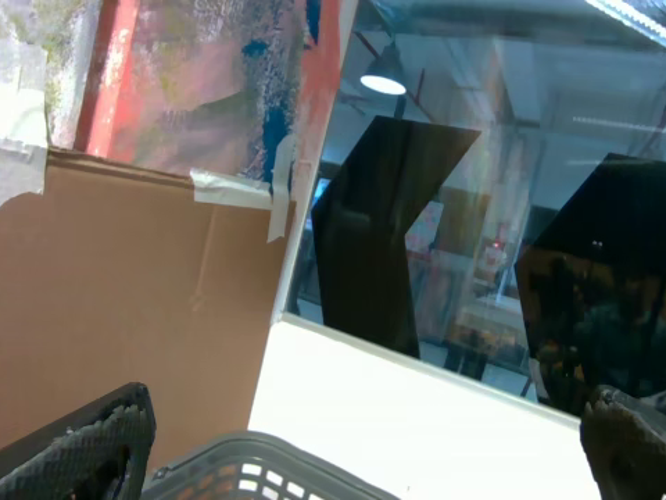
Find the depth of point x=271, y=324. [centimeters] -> The camera sees point x=271, y=324 at a depth of 91.5 cm.
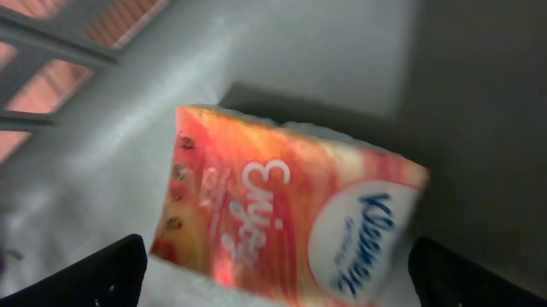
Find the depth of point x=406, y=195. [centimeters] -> The camera sees point x=406, y=195 at a depth of 7.1 cm.
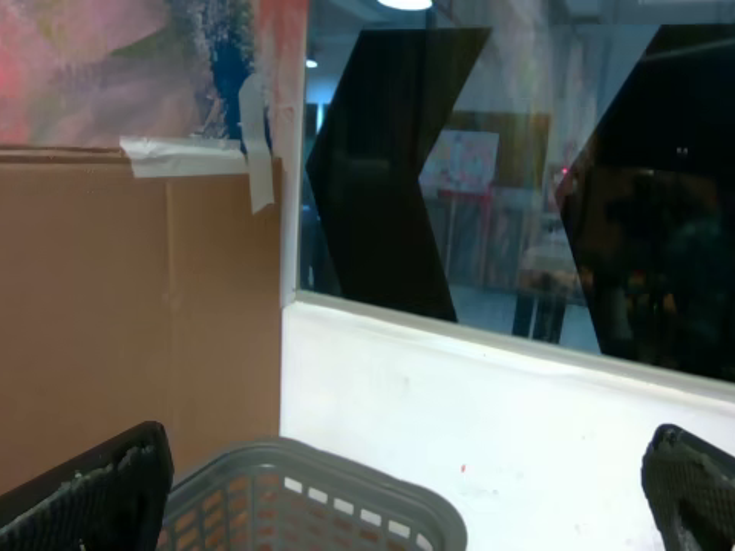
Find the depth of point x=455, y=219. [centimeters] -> The camera sees point x=455, y=219 at a depth of 74.0 cm.
